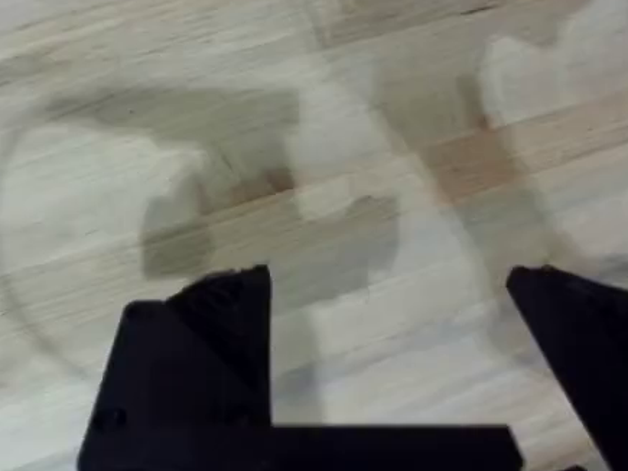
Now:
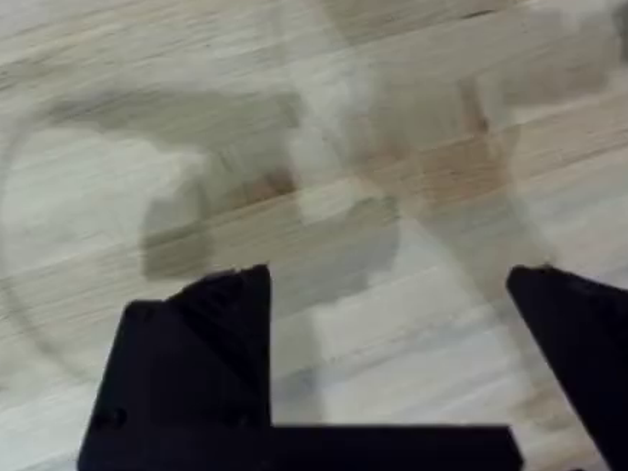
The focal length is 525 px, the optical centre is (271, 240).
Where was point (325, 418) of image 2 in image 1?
[324, 417]
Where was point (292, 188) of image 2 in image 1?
[291, 185]
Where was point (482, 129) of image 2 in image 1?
[482, 126]
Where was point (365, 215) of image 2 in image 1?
[365, 212]
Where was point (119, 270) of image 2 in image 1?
[118, 267]
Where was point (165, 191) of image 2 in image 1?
[164, 188]
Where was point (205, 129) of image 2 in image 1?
[204, 125]
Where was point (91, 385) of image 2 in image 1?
[91, 383]
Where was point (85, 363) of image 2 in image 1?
[85, 360]
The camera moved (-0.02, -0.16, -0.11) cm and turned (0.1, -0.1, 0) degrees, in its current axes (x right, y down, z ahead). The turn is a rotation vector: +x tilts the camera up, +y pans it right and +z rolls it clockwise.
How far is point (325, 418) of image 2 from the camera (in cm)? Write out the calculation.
Same point in image 1: (324, 417)
Lens distortion: small
Corrected for the turn = (324, 417) rotated by (-0.1, 0.1, 0) degrees = (325, 418)
Disparity in x = 325 - 325 = 0 px, too small to triangulate
Depth ≈ 42.9 cm
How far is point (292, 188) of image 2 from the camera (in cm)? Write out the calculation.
Same point in image 1: (291, 185)
Lens distortion: small
Corrected for the turn = (291, 185) rotated by (-0.1, 0.1, 0) degrees = (292, 186)
Disparity in y = 186 - 188 = -2 px, too small to triangulate
Depth ≈ 39.8 cm
